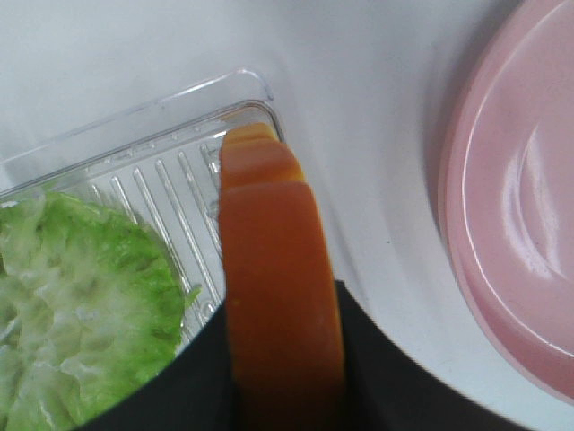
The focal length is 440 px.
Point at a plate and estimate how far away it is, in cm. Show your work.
Location: (507, 202)
Opposite edges: (507, 23), (507, 358)
Apparent size = 358 − 23 = 335 px
Physical size ≈ 13.9 cm
Distance from the camera = focal length × physical size / apparent size = 440 × 13.9 / 335 = 18.3 cm
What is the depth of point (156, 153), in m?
0.203
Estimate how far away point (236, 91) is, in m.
0.198
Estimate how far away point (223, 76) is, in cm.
19.7
